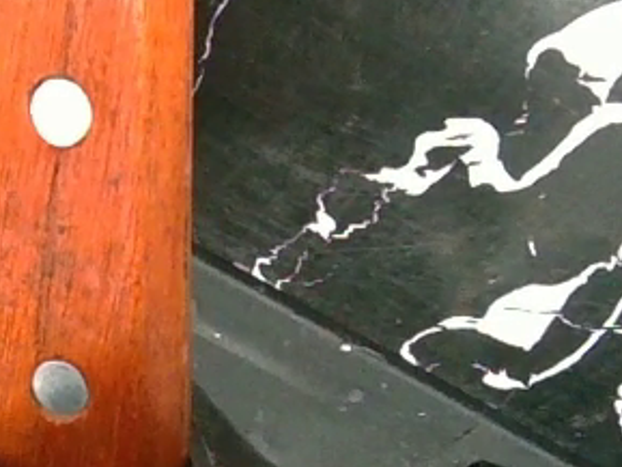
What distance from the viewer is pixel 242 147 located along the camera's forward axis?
18.3cm

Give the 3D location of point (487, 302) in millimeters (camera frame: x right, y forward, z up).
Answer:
(35, 204, -14)

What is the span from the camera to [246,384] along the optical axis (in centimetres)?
22.8

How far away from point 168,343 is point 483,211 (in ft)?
0.33

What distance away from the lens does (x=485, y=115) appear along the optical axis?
17.6 cm

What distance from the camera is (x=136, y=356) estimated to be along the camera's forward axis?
100 millimetres

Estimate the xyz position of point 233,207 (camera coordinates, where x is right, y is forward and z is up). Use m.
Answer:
(-0.016, 0.193, 0.005)

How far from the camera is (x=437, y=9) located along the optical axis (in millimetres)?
164

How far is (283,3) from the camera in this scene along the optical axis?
164 mm

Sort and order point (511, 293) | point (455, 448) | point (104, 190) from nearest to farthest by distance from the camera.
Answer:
point (104, 190)
point (511, 293)
point (455, 448)

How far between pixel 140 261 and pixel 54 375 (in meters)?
0.02

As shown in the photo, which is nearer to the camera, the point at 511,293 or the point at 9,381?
the point at 9,381

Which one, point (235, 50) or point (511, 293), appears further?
point (511, 293)

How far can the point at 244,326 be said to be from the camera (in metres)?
0.22

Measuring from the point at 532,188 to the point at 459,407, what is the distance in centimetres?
6.4

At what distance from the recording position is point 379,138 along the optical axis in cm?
18.0

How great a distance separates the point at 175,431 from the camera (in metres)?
0.11

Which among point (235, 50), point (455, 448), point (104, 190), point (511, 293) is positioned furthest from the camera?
point (455, 448)

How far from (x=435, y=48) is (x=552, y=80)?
0.79 inches

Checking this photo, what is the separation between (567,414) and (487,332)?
0.100ft

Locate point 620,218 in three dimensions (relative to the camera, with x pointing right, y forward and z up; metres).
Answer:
(0.055, 0.188, 0.002)

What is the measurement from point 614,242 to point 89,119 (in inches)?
4.96

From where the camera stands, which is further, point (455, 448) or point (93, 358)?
point (455, 448)
